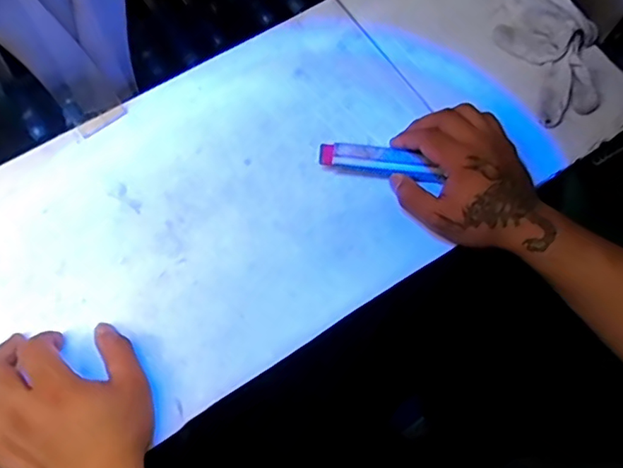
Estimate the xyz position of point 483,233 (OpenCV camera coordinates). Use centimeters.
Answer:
(14.8, -0.1, 48.0)

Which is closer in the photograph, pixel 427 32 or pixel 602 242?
pixel 602 242

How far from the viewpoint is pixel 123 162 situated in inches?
21.07

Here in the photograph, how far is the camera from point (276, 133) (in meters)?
0.547

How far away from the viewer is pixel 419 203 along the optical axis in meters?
0.497

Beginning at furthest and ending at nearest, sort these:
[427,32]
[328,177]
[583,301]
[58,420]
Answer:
[427,32] > [328,177] > [583,301] > [58,420]

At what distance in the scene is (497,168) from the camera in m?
0.468

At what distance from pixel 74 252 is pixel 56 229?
2.9 centimetres

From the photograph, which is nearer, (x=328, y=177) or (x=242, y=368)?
(x=242, y=368)

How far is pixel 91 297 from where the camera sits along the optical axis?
496mm

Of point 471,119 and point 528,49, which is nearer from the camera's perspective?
point 471,119

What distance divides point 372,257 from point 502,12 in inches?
12.09

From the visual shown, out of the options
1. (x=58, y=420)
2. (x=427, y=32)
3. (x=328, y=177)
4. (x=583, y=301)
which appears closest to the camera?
(x=58, y=420)

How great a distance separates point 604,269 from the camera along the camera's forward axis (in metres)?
0.451

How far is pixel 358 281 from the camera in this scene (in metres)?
0.503

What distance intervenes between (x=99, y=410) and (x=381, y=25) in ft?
1.486

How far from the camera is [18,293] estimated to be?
498 mm

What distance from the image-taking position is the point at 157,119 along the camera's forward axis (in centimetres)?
55.3

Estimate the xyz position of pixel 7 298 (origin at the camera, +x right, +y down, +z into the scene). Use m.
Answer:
(-0.263, 0.055, 0.497)

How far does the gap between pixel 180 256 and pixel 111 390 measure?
0.417 ft

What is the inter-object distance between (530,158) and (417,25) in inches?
7.34

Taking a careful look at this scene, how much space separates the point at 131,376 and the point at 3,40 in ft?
0.938

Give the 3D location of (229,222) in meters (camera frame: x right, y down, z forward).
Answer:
(-0.074, -0.011, 0.517)
